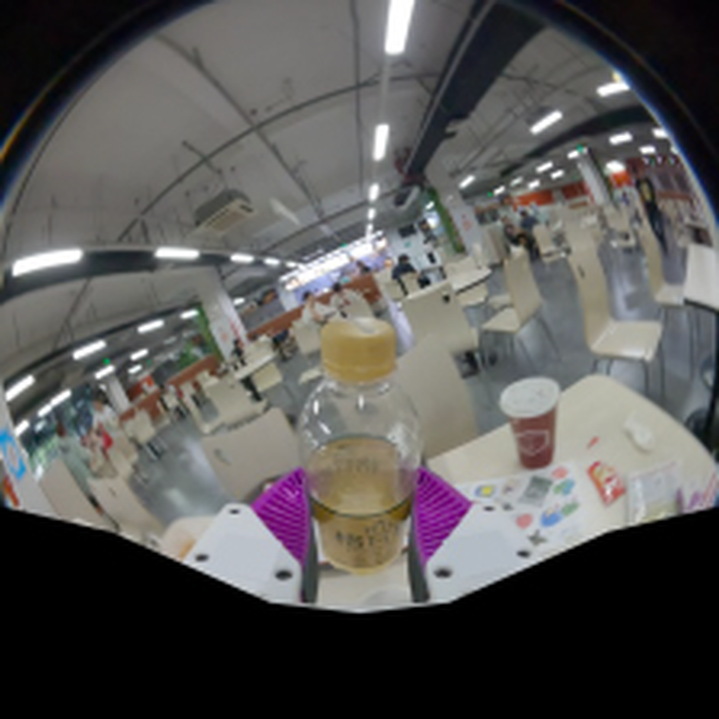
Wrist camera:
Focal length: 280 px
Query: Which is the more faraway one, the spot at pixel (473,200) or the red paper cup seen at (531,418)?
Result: The spot at pixel (473,200) is farther.
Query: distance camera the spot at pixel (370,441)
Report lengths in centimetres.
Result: About 8.9 cm.
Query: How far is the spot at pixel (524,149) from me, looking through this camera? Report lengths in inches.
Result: Roughly 170.8 in from the viewpoint.
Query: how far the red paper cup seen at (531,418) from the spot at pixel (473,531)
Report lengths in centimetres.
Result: approx 29.5 cm
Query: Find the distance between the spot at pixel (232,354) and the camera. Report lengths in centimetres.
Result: I'd say 670.4 cm.
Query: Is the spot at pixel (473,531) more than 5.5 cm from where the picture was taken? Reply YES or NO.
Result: YES
